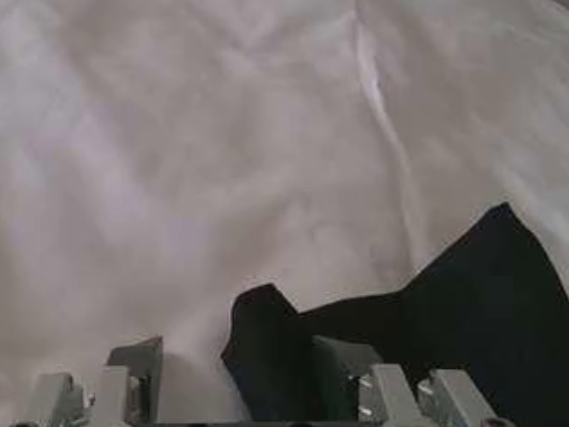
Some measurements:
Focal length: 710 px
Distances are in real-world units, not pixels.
est. distance the spot at pixel (x=236, y=139) to the spot at pixel (x=180, y=35) - 12.2 cm
est. distance the spot at pixel (x=72, y=215) to the spot at pixel (x=330, y=62) - 28.2 cm
est. distance the spot at pixel (x=388, y=114) to the spot at pixel (x=353, y=148) - 8.2 cm
